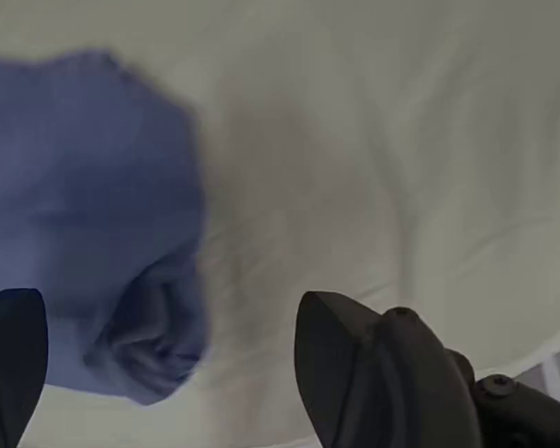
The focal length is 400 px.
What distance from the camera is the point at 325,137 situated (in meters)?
0.21

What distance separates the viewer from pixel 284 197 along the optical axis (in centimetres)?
20.8

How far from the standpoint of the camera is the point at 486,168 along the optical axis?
21.4cm

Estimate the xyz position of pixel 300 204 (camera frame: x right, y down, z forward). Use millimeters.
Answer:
(11, -10, 207)

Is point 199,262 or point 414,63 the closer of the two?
point 199,262

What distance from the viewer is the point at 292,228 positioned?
20.5 centimetres

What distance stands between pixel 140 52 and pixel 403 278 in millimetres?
204

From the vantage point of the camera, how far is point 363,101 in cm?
21.9

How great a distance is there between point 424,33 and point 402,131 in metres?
0.07

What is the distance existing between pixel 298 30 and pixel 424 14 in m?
0.09

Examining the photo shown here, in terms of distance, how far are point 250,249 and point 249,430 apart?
0.09 metres

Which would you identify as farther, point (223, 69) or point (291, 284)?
point (223, 69)

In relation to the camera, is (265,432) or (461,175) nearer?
(265,432)

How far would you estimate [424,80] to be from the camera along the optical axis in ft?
0.73

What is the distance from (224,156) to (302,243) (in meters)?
0.06

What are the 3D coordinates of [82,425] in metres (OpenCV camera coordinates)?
(-0.098, 0.118, 0.186)

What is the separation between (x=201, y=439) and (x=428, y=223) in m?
0.16

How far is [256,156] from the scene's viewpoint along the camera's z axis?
211 mm

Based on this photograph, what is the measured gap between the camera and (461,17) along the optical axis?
23.1 centimetres

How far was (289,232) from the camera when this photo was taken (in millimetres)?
204

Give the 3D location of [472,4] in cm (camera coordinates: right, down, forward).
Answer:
(14.5, -13.9, 23.3)
